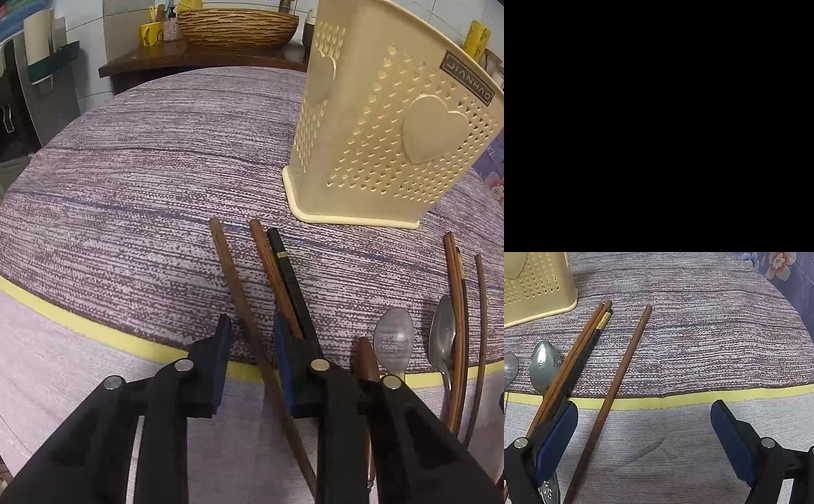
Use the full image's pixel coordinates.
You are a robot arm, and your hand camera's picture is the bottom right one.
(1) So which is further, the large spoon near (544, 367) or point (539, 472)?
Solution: The large spoon near (544, 367)
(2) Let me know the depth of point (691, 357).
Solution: 190mm
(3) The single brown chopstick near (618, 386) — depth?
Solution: 173mm
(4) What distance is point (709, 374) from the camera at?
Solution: 178mm
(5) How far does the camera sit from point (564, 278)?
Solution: 203mm
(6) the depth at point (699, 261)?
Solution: 322mm
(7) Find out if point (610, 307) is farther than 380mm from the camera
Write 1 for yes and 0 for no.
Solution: 0
